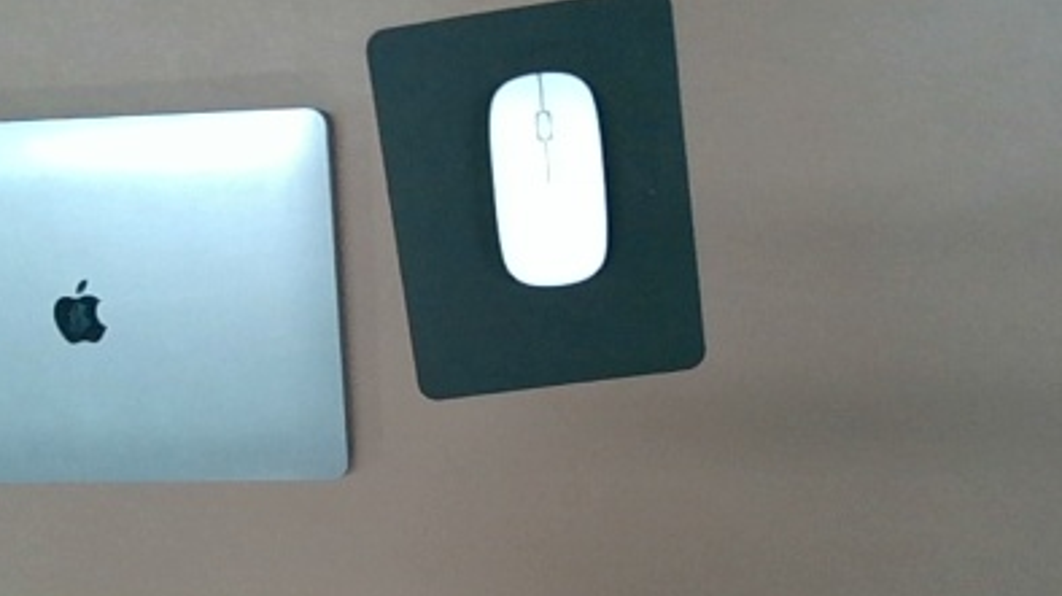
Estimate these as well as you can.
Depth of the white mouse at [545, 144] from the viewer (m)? 0.56 m
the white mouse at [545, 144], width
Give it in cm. 6 cm
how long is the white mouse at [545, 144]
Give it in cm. 11 cm
